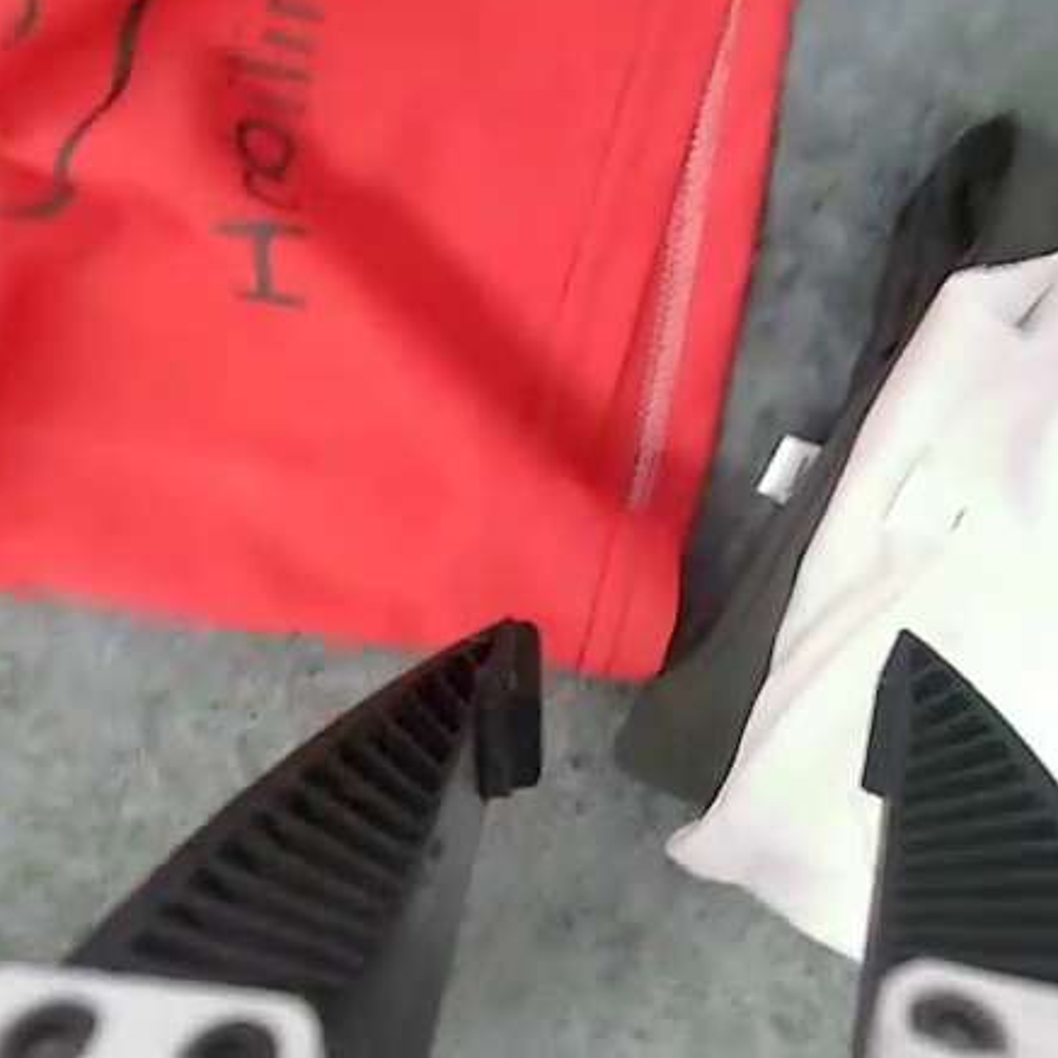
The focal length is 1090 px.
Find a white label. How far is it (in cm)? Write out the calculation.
Pixel: (792, 458)
Endpoints: (769, 496), (803, 441)
Size in the image = sqrt((803 - 769)^2 + (496 - 441)^2) = 65 px
Physical size ≈ 1.5 cm
Distance = focal length * physical size / size in the image = 1090 * 1.5 / 65 = 25.2 cm
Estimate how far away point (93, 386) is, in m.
0.231
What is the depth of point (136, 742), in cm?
25.5
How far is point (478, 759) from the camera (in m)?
0.119
